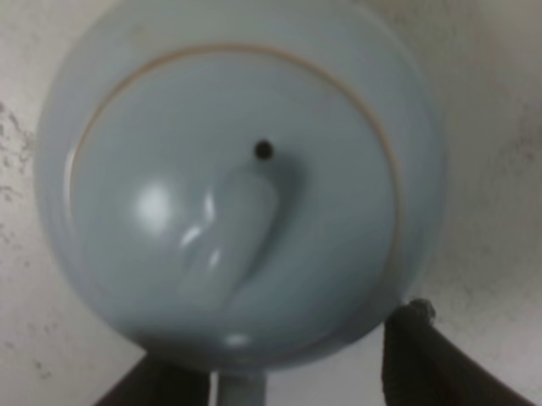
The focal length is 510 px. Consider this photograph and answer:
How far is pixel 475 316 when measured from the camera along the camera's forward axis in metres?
0.159

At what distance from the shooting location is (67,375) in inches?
6.58

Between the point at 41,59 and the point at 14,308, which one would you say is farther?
the point at 14,308

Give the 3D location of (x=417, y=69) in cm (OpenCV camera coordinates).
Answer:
(3.9, -3.6, 13.5)

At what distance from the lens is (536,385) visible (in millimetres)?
166

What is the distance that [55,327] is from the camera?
0.531 feet

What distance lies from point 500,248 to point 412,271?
1.06 inches

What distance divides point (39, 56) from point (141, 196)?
87 mm

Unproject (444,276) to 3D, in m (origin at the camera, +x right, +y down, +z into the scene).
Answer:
(0.052, 0.021, 0.155)

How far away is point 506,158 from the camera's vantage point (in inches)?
5.65

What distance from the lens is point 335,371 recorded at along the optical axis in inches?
6.53

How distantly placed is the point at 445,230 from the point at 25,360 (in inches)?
5.41

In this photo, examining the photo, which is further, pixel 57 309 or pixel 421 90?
pixel 57 309

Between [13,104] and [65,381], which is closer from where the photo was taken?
[13,104]

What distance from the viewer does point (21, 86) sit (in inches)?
5.45

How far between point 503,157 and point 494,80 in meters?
0.021

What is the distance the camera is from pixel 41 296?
6.24 inches
